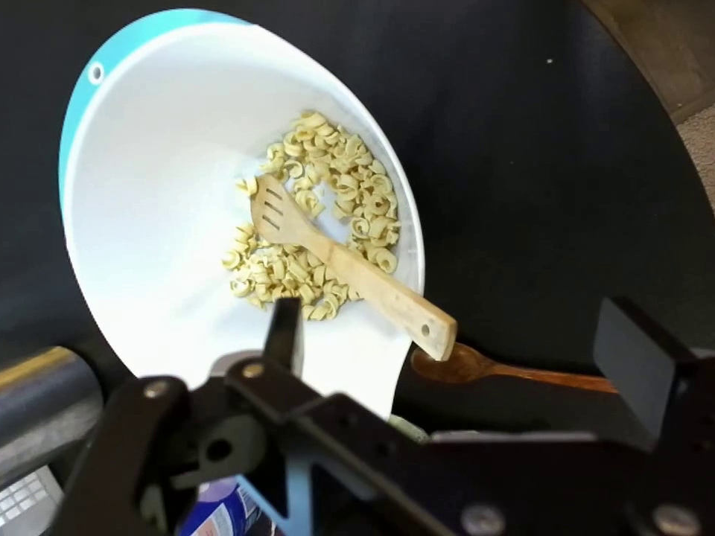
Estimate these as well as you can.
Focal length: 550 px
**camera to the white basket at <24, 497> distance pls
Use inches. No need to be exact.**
27 inches

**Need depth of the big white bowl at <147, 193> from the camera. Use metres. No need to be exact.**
0.46 metres

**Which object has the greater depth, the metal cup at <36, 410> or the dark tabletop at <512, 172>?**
The metal cup

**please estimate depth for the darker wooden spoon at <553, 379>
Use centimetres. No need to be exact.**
47 centimetres

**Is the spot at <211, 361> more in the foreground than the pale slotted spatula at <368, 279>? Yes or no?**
No

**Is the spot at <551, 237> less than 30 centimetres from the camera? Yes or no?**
No

